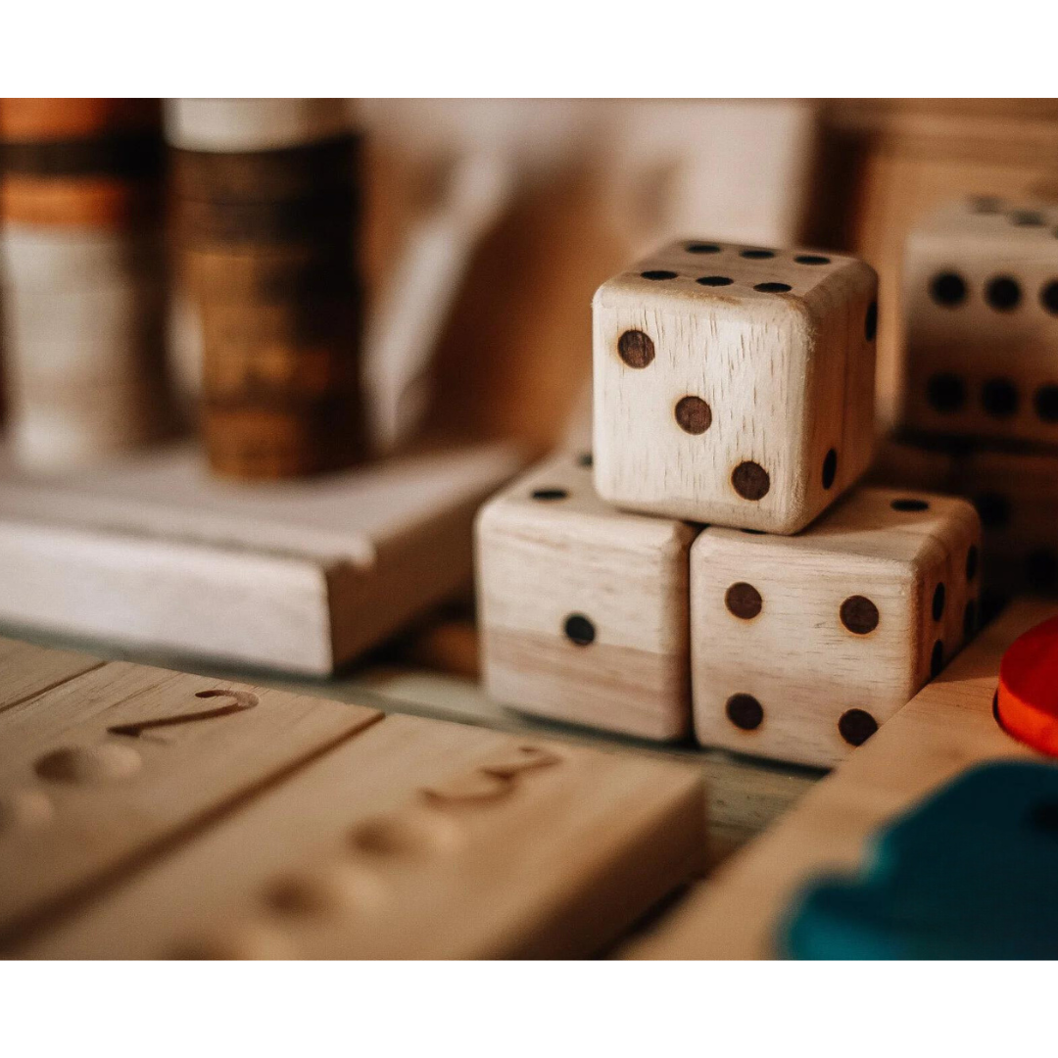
Q: Determine whether the pale wood block at pixel (413, 854) is positioned farther from the camera than the stacked wooden dice at pixel (727, 525).
A: No
Q: Along the viewing direction, how far away is the blurred wooden cylinder at pixel (271, 280)?
A: 0.657 metres.
Q: Where along the depth axis is the top wooden die at pixel (735, 384), counting from the camera?
A: Maybe 0.540 metres.
Q: How far away from the viewer does the spot at (408, 375) sit?
A: About 0.773 metres.
